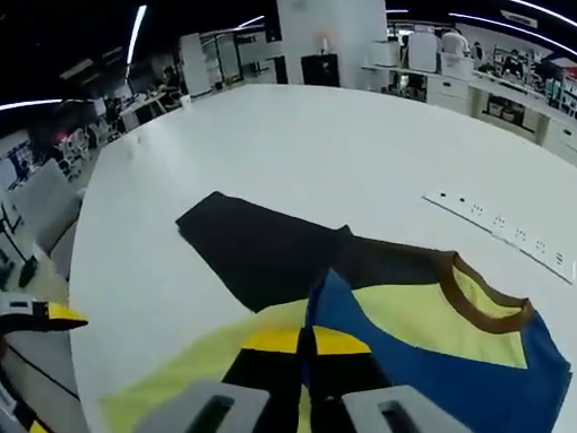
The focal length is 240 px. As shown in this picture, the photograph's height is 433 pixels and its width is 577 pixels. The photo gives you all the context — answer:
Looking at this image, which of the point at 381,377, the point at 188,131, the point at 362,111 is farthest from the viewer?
the point at 188,131

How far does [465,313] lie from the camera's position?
175 mm

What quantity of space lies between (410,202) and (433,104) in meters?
1.995

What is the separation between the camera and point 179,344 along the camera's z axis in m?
0.206

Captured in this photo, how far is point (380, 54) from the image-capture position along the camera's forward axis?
6.072ft

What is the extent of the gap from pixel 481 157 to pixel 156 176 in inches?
30.78

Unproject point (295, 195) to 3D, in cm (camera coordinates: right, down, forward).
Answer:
(1.2, -3.4, 37.8)

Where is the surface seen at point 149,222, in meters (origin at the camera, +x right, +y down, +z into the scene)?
(-0.251, 0.010, 0.381)

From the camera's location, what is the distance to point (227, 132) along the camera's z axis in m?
0.689

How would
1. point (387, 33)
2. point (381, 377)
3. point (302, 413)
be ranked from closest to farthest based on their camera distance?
point (381, 377), point (302, 413), point (387, 33)

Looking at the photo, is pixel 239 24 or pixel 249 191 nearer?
pixel 249 191

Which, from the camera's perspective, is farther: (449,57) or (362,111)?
(449,57)

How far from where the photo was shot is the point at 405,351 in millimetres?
164

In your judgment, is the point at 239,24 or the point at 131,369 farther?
the point at 239,24

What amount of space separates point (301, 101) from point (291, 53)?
2206 mm

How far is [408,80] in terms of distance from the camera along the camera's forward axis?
7.340 ft

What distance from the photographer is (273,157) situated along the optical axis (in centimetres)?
49.5

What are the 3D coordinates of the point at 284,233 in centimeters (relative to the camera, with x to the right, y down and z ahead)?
(-0.5, 2.2, 31.0)

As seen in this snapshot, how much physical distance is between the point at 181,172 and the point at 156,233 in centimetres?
21.3

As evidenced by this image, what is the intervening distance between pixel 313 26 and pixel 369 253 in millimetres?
2778

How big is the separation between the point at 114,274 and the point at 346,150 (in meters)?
0.490

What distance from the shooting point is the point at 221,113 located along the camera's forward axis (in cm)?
93.4

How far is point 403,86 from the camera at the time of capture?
2.298 metres
